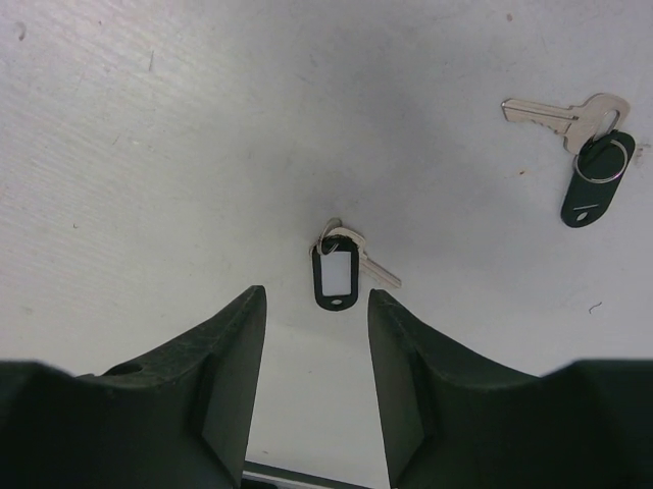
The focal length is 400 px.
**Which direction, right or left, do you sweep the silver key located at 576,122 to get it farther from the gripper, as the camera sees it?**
Right

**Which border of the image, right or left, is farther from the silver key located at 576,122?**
Left

